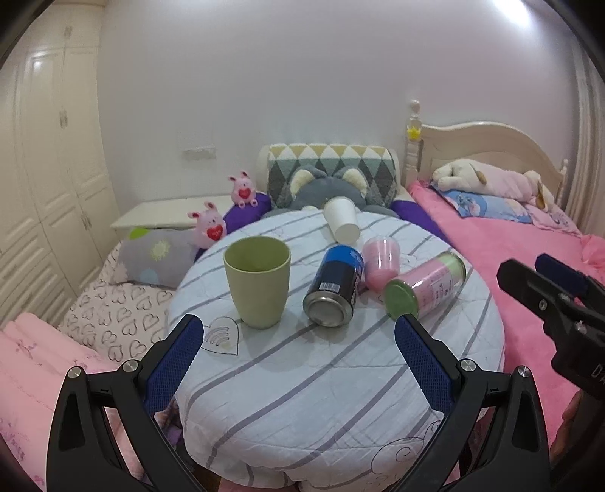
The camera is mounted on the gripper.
Operator: 10 centimetres of clearance, enough for the green cup @ (257, 263)?
Robot: Yep
Operator: 3.1 centimetres of clearance, enough for the blue can?
Robot: Nope
Operator: In terms of distance to the camera, which is greater: the pink plastic cup @ (381, 251) or the grey cat plush?
Robot: The grey cat plush
Operator: How far off is the white paper cup @ (339, 210) from whoever took this picture?
Robot: 46.2 centimetres
Operator: Length of the green cup @ (257, 263) (longest side)?
Robot: 11.8 centimetres
